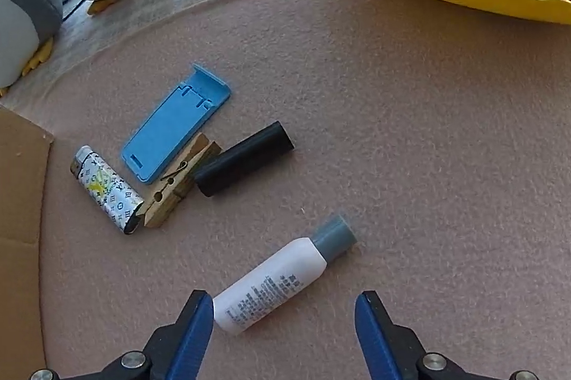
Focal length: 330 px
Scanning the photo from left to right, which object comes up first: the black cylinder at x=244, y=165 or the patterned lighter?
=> The patterned lighter.
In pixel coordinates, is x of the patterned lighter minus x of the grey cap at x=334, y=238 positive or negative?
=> Negative.
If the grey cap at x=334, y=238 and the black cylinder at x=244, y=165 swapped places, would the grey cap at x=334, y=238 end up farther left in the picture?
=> Yes.
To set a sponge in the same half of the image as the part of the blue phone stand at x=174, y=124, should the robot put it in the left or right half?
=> Left.
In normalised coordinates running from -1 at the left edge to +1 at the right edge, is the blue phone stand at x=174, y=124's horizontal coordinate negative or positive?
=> Negative.
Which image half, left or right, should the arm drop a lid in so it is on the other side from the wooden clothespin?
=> Right.
